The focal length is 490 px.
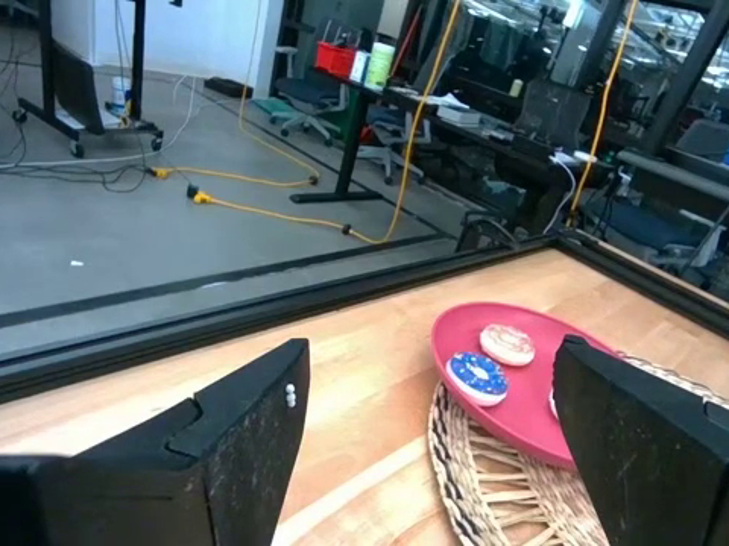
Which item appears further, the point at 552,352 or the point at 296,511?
the point at 552,352

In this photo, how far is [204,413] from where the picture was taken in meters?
0.070

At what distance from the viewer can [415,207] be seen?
11.588 feet

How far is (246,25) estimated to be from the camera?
4.570 meters

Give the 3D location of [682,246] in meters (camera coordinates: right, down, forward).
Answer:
(1.430, -0.120, 2.125)

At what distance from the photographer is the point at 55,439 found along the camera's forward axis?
266 millimetres

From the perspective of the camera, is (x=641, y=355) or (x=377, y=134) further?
(x=377, y=134)

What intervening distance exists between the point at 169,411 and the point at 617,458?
0.071 meters

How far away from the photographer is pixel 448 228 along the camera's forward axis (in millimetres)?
3377

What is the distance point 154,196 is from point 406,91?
141.7 centimetres

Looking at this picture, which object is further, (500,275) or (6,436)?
(500,275)

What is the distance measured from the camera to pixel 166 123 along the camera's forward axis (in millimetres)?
3712

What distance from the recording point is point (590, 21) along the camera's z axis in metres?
3.284

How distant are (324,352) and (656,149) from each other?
99.1 cm

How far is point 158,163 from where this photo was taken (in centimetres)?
303.3

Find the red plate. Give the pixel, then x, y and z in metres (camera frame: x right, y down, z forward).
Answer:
(535, 423), at (0.130, 0.114, 0.364)

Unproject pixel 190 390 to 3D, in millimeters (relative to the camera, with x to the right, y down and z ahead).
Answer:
(-112, 76, 322)

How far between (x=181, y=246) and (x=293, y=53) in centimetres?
306.6
